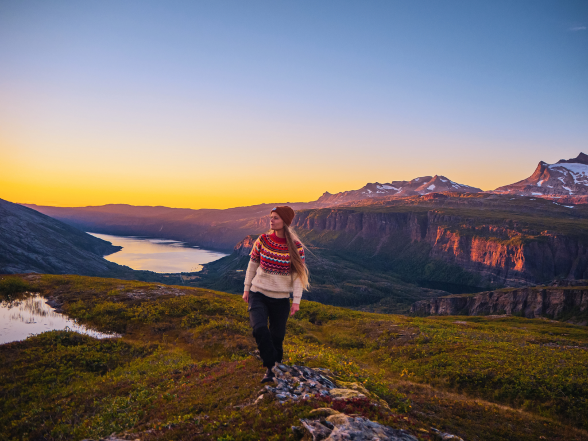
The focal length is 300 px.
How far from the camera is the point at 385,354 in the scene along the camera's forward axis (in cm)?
1977

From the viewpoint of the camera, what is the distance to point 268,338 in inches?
352

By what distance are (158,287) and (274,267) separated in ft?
94.1

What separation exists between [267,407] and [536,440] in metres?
7.24

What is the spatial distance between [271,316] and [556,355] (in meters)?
19.2

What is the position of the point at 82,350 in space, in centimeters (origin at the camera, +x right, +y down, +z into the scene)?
(-1103, 680, 1545)

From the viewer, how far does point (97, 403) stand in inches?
396

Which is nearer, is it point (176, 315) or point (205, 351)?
point (205, 351)

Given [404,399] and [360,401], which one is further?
[404,399]

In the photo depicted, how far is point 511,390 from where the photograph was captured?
12805 millimetres

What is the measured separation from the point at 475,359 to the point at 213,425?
50.2 feet

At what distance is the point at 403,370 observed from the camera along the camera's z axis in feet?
52.3

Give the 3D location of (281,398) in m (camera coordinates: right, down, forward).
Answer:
(-0.35, 4.77, 7.90)

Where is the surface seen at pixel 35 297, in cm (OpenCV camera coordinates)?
(-2204, 654, 2523)

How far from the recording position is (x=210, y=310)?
25.3 meters

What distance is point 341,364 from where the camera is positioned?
40.0ft

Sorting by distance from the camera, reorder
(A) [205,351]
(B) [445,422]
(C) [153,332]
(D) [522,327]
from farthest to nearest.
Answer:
1. (D) [522,327]
2. (C) [153,332]
3. (A) [205,351]
4. (B) [445,422]

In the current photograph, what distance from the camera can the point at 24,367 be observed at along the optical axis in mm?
12977

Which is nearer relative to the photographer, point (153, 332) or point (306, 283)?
point (306, 283)

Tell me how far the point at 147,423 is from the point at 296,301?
5124mm

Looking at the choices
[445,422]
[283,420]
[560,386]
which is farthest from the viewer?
[560,386]

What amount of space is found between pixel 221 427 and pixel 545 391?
13.5 meters

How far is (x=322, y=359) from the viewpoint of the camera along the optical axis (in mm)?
12195
